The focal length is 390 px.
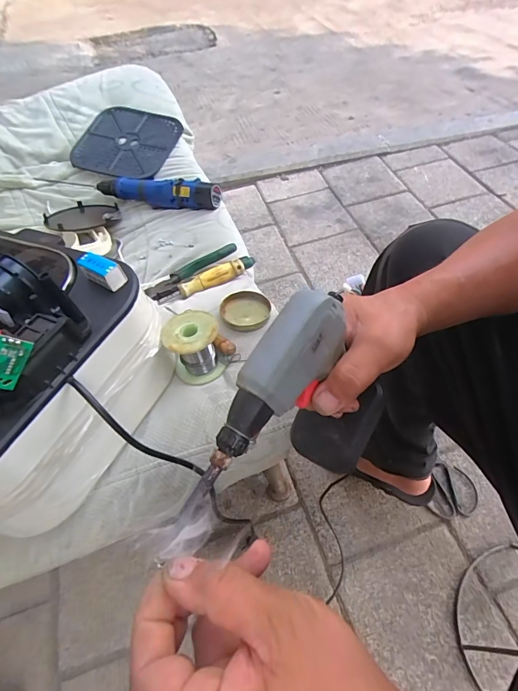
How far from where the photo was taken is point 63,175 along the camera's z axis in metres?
0.837

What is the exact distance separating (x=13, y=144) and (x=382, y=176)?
115.0 cm

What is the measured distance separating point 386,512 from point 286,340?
67.2 cm

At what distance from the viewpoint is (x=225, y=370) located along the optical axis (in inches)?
18.88

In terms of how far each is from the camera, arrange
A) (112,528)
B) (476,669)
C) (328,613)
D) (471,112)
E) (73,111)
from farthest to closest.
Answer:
(471,112)
(73,111)
(476,669)
(112,528)
(328,613)

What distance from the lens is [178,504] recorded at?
1.426 ft

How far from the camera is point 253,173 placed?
1.436 metres

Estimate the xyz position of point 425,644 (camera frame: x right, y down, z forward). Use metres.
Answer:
(0.278, 0.499, 0.648)

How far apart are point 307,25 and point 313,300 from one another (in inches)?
107.75

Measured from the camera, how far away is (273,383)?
0.752ft

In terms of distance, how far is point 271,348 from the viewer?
23.7cm

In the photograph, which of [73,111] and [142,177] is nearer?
[142,177]

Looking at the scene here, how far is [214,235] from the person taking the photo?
0.698 m

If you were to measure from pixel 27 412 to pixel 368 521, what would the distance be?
671 mm

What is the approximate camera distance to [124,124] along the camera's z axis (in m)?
0.891

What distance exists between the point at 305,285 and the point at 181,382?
743 millimetres

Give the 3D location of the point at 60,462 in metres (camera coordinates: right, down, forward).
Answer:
(-0.182, 0.106, 0.355)

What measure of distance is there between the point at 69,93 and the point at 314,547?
45.12 inches

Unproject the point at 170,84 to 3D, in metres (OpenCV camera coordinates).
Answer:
(-0.425, -1.258, 1.871)

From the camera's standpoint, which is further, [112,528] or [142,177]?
[142,177]

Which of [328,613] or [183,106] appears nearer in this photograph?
[328,613]

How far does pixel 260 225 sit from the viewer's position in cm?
130.5

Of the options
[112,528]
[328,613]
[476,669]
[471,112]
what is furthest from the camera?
[471,112]
